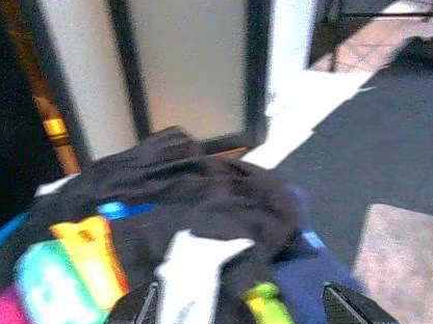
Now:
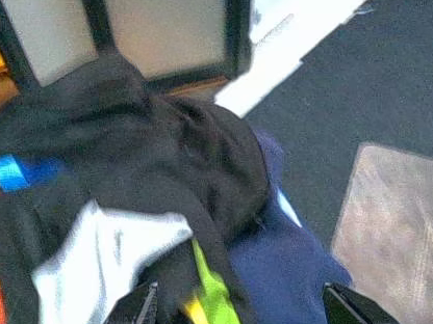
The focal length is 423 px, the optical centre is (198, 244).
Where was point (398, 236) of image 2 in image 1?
[409, 285]
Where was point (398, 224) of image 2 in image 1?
[409, 275]
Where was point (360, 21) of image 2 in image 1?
[363, 97]
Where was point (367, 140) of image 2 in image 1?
[376, 200]
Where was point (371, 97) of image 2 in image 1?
[377, 162]
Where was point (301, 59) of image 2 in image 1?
[312, 129]
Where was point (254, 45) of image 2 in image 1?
[270, 118]
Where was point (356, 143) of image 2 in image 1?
[366, 203]
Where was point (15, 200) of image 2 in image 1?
[128, 225]
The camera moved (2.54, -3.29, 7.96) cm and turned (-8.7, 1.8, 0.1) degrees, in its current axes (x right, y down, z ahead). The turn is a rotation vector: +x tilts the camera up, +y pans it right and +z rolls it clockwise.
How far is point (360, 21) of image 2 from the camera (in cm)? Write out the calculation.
Match in image 1: (363, 97)
Lens distortion: small
Corrected for the turn = (363, 97) rotated by (8.7, -1.8, -0.1) degrees = (358, 22)
Disparity in x = 358 - 360 = -2 px, too small to triangulate
Estimated depth ≈ 113.5 cm
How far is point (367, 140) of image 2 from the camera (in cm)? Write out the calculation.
Match in image 1: (376, 200)
Lens distortion: small
Corrected for the turn = (376, 200) rotated by (8.7, -1.8, -0.1) degrees = (365, 134)
Disparity in y = 134 - 140 = -6 px, too small to triangulate
Estimated depth ≈ 93.0 cm
